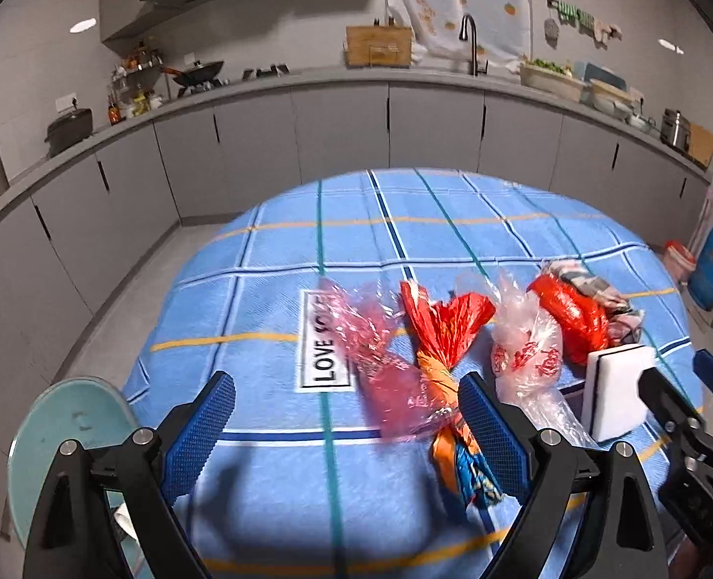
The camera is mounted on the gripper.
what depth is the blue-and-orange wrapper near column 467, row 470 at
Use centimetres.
11.9 centimetres.

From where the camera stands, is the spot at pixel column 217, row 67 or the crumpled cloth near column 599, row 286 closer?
Should be the crumpled cloth near column 599, row 286.

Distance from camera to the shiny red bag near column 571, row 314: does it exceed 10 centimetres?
Yes.

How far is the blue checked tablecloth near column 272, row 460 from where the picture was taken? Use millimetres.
The camera is 141 millimetres from the blue checked tablecloth near column 272, row 460.

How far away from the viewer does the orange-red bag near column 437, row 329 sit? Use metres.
Approximately 0.196 metres.

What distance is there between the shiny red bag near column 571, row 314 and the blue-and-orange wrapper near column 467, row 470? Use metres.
About 0.136 metres, straight-line.

